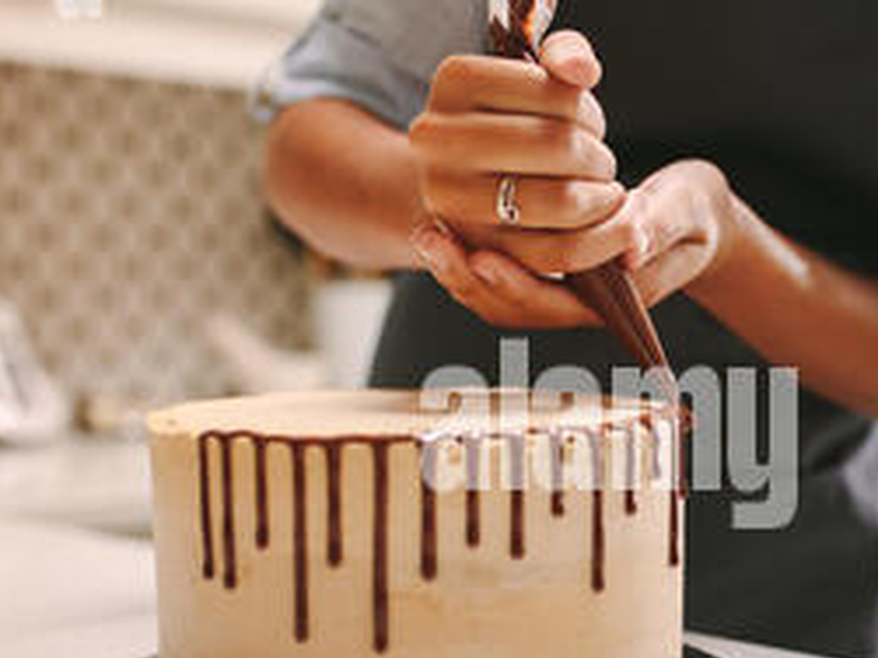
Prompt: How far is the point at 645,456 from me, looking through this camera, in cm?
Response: 87 cm

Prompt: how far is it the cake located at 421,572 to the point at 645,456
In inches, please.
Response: 4 in

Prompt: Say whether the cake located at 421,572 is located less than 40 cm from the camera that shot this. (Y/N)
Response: N

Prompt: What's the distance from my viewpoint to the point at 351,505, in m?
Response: 0.82 m

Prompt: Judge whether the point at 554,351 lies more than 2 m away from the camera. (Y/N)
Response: N

